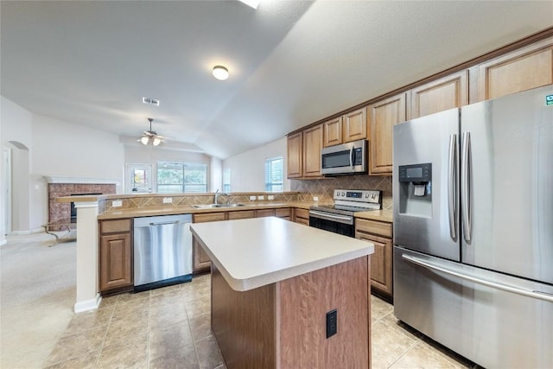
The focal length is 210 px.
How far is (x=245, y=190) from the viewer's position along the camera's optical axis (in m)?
6.89

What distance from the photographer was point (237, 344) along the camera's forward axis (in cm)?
123

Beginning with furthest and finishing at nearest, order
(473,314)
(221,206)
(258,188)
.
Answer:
(258,188), (221,206), (473,314)

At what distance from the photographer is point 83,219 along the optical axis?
2115mm

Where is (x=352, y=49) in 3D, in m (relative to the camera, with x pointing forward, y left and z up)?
(2.10, -0.77, 1.36)

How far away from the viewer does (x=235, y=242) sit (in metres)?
1.20

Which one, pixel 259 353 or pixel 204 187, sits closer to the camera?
pixel 259 353

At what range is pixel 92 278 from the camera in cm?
211

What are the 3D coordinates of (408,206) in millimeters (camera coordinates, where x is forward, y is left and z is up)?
(1817, -1157, -190)

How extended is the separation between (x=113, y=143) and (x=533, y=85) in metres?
8.65

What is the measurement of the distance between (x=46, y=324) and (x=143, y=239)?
97 centimetres

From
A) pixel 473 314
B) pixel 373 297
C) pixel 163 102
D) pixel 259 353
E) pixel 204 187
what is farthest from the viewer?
pixel 204 187

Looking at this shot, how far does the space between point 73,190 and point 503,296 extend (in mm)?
8252

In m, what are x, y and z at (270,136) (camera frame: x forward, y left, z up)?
(4.78, 0.13, 1.12)

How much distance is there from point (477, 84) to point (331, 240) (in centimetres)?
188

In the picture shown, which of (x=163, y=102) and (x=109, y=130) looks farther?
(x=109, y=130)

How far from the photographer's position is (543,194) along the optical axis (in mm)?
1147

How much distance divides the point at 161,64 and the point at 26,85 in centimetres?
293

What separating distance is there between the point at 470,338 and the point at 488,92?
6.07 feet

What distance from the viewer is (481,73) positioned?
5.63 feet

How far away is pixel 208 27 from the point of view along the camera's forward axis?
209 cm

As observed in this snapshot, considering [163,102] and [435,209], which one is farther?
[163,102]

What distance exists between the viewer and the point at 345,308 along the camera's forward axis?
3.35 ft
